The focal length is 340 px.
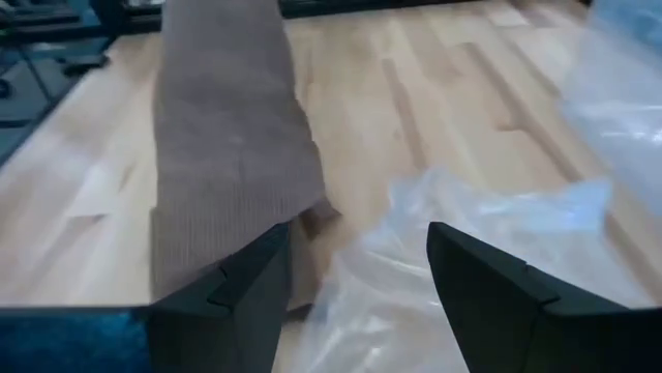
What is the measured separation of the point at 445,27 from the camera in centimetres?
47.3

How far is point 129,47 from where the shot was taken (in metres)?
0.51

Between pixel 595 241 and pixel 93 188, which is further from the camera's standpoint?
pixel 93 188

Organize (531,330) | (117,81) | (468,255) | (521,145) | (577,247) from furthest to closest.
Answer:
(117,81) → (521,145) → (577,247) → (468,255) → (531,330)

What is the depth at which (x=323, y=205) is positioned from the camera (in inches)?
10.78

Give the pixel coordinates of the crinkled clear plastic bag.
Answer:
(505,225)

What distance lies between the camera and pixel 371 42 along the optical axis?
460 mm

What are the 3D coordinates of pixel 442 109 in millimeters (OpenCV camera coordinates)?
(117, -77, 348)

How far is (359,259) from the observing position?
0.24m

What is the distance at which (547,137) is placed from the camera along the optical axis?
30.8 cm

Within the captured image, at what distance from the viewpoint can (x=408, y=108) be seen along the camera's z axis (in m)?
0.35

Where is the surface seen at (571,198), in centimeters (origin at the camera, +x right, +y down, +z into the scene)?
(18.9, 1.2, 25.9)

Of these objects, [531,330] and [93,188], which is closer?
[531,330]

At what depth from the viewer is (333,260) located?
0.24 m

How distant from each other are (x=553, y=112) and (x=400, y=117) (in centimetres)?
15.2

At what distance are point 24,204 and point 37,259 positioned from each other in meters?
0.08

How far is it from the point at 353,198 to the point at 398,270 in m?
0.07

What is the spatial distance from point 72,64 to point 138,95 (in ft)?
0.51
